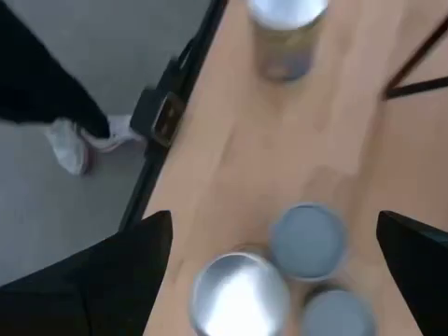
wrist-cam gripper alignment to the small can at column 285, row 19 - right by 1.6 centimeters; up by 8.3 centimeters
